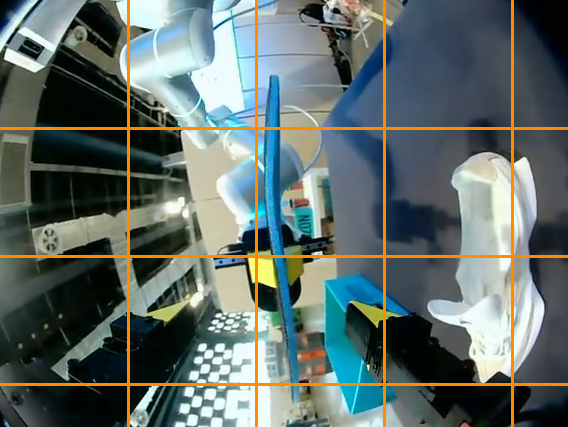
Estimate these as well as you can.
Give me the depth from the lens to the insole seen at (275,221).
roughly 0.12 m

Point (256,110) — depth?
roughly 1.96 m

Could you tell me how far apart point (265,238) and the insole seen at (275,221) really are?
roughly 0.13 m

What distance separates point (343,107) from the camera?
roughly 0.68 m

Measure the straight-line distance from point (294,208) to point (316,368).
roughly 3.32 m

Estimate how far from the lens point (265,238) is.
roughly 0.25 m

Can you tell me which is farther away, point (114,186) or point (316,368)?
point (114,186)

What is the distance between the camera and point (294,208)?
roughly 1.78 m

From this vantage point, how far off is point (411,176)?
roughly 0.39 m

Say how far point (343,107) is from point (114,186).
roughly 6.34 m

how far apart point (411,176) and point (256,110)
roughly 1.92 m

